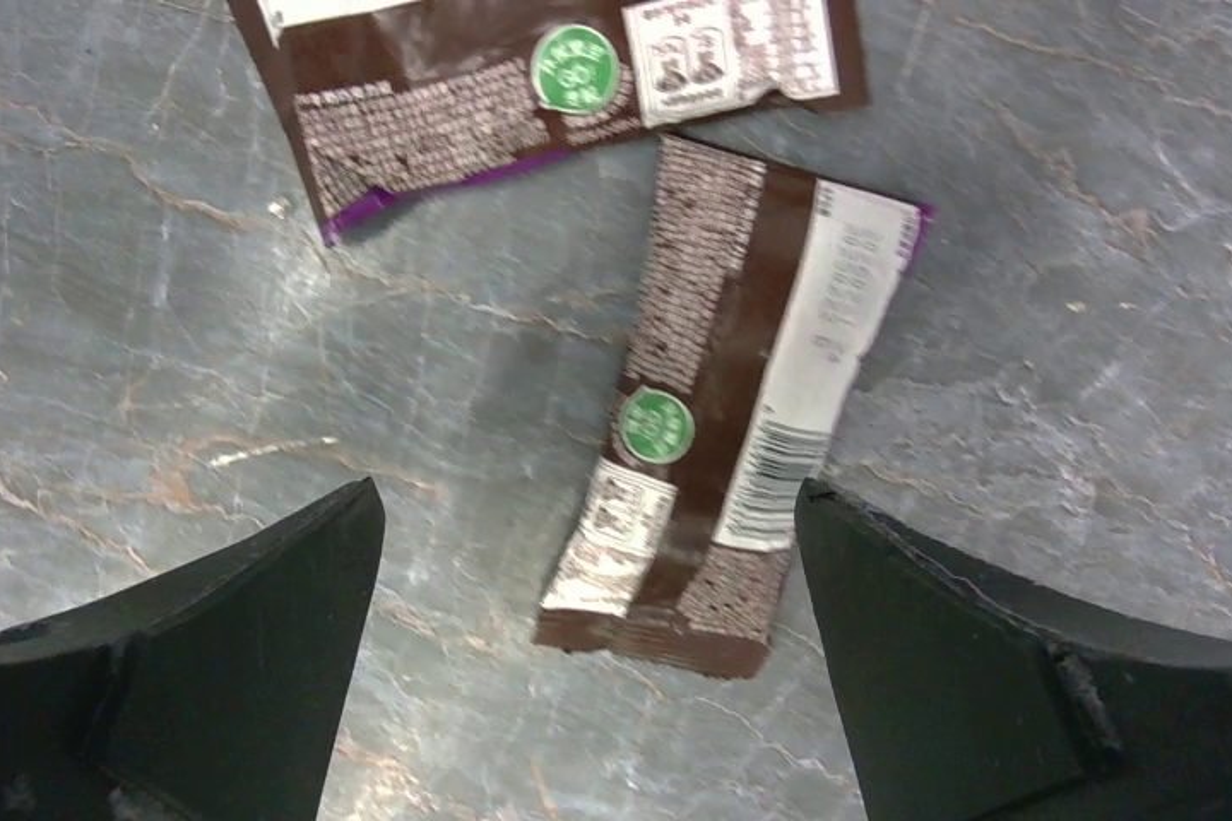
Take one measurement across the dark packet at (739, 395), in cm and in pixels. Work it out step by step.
True size: about 12.5 cm
Opposite edges: (670, 663), (798, 169)
Size in the image = sqrt((798 - 670)^2 + (663 - 169)^2) = 510 px
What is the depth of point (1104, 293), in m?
0.175
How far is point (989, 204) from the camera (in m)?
0.170
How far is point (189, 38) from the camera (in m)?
0.160
